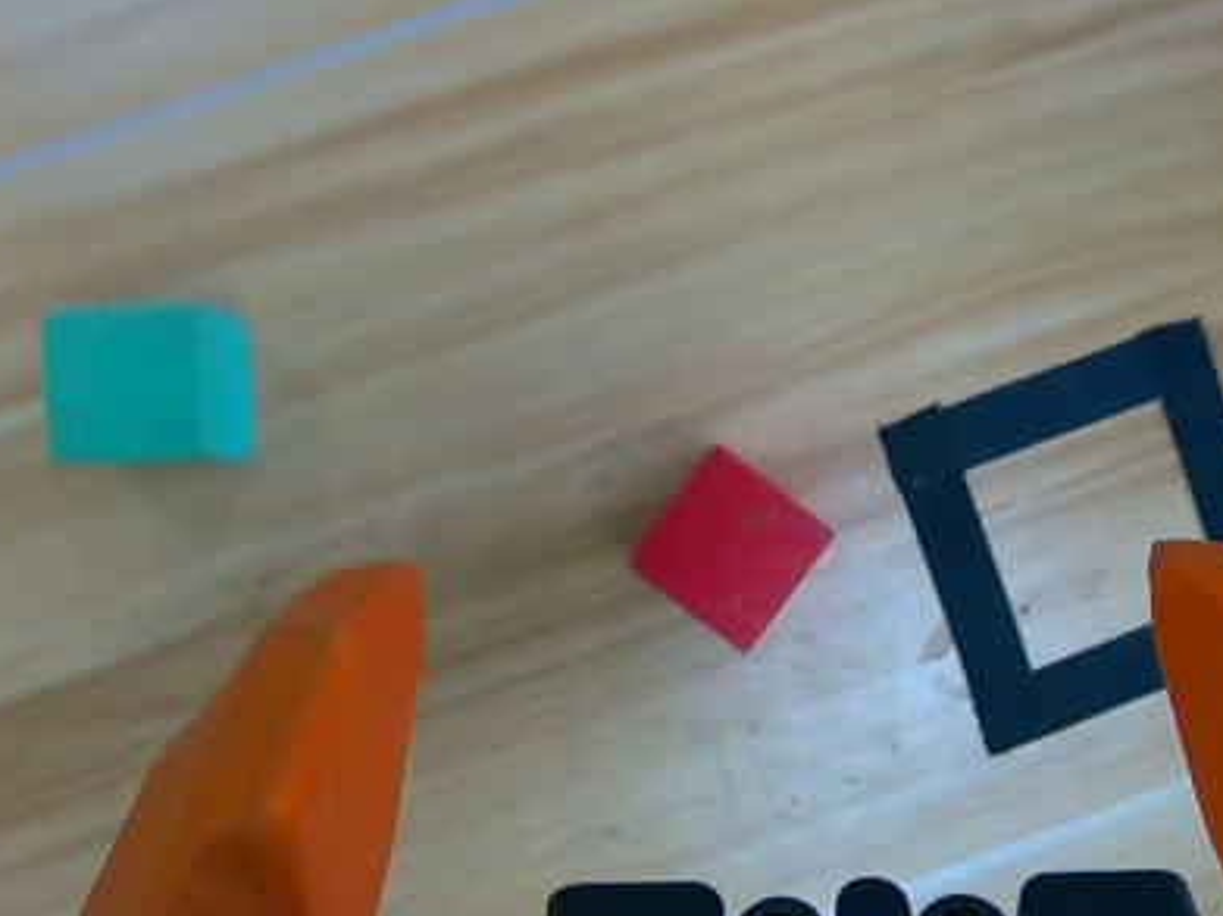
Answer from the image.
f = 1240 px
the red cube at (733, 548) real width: 4.0 centimetres
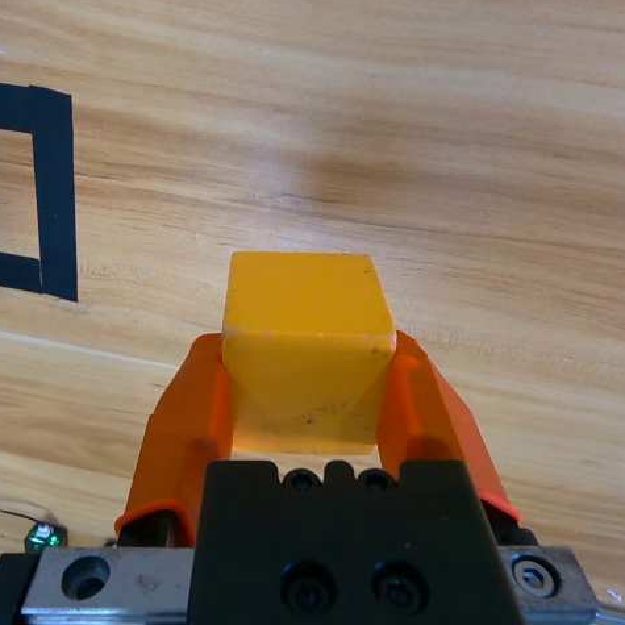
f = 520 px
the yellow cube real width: 4.1 centimetres
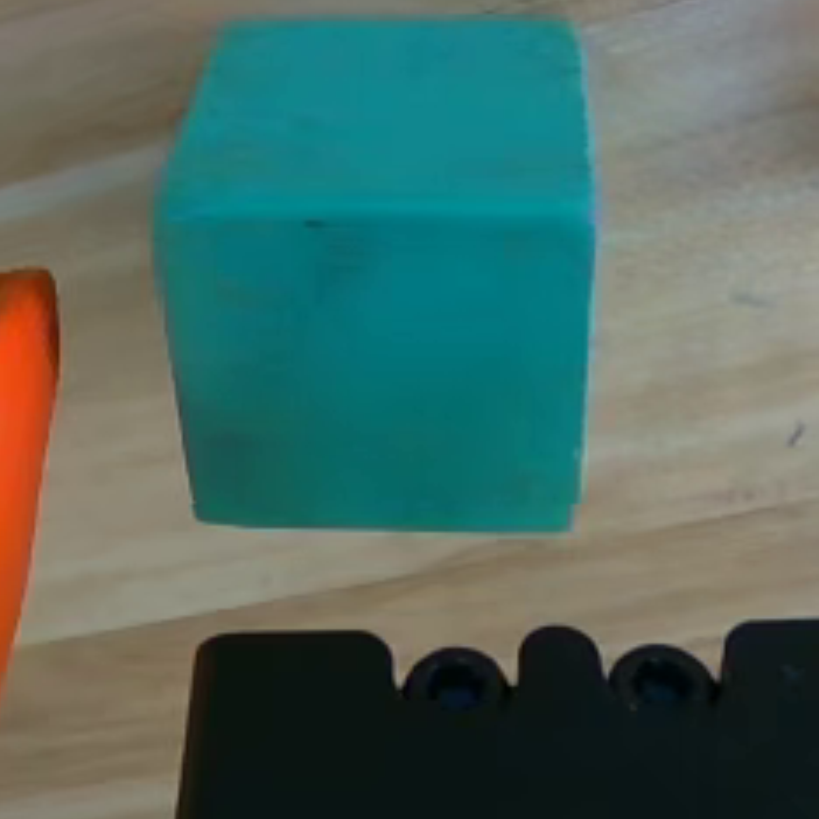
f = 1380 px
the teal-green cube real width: 4.0 centimetres
